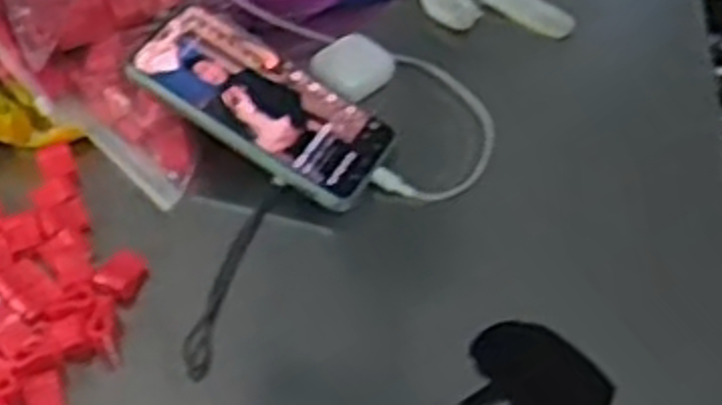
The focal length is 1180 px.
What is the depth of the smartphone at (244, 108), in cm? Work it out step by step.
Edges: (154, 32), (371, 178)
Real size across the view ≈ 16.0 cm
Apparent size = √((371 − 154)² + (178 − 32)²) = 262 px
Depth = focal length × real size ÷ apparent size = 1180 × 16.0 ÷ 262 = 72.1 cm
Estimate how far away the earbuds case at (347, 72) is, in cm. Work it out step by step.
Edges: (325, 46), (381, 89)
Real size across the view ≈ 4.6 cm
Apparent size = √((381 − 325)² + (89 − 46)²) = 71 px
Depth = focal length × real size ÷ apparent size = 1180 × 4.6 ÷ 71 = 76.5 cm
